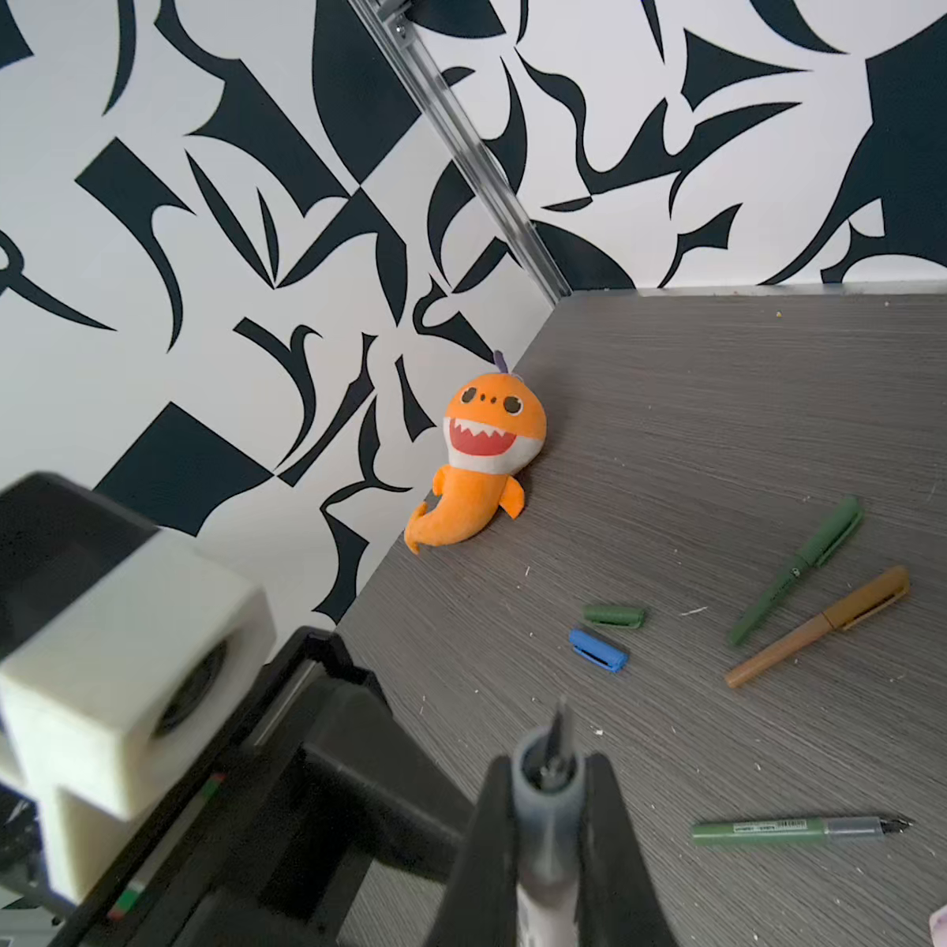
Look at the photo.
Question: Suppose you drive the end effector forward by 64 centimeters. Would you still come up short of the loose green cap @ 613,614? Write 1 for yes and 0 for no.
Answer: 0

Question: With respect to the gripper, is the loose green cap @ 613,614 located on the left or on the right?
Answer: right

